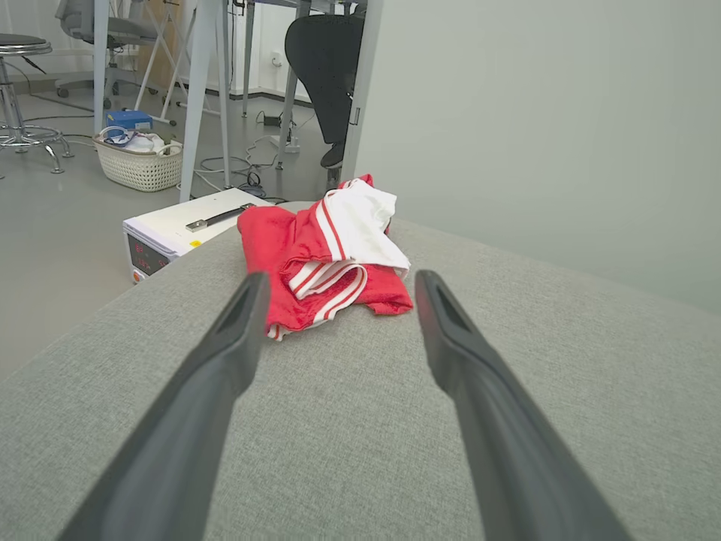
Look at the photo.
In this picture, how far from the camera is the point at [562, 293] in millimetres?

~422 millimeters

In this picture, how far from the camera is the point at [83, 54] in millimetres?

~2313 millimeters

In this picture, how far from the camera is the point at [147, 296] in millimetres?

~326 millimeters

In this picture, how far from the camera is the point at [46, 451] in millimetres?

~204 millimeters

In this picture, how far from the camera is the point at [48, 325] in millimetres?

~717 millimeters

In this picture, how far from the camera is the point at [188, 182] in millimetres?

~1093 millimeters

